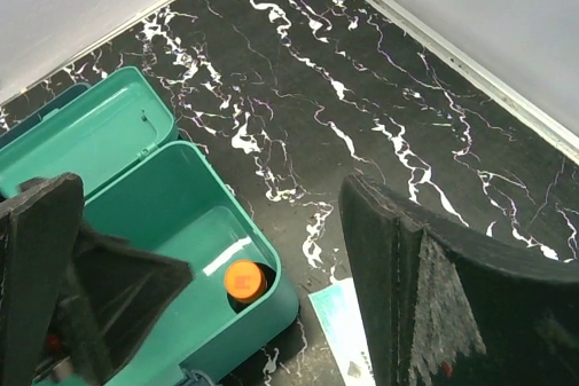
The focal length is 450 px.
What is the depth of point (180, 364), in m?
0.293
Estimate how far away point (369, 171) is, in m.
0.459
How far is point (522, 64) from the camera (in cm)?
47.2
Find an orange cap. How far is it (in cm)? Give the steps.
Location: (245, 282)
Edges: (230, 295), (259, 267)
Size in pixels = √((259 − 230)² + (295 − 267)²) = 40 px
True size ≈ 2.9 cm
Depth = focal length × true size ÷ size in pixels = 450 × 2.9 ÷ 40 = 32.6 cm
